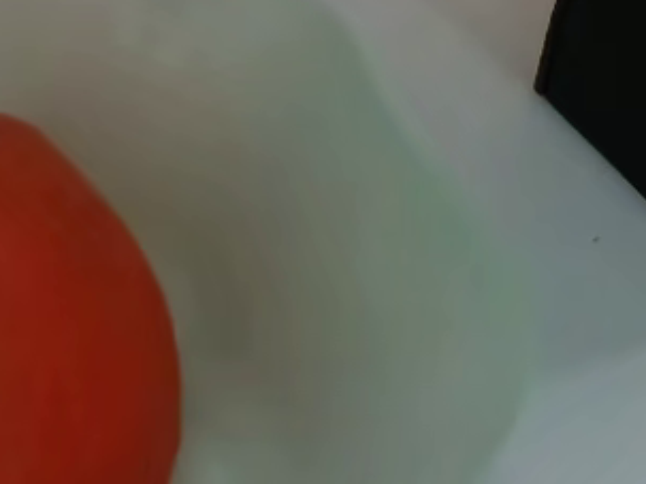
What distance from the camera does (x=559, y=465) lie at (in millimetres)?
250

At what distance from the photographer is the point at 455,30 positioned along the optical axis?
0.316 metres

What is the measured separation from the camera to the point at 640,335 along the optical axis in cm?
26.7

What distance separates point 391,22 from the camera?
1.040 ft

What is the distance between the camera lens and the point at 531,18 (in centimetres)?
31.9

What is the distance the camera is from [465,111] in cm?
30.1

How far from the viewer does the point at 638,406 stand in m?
0.258
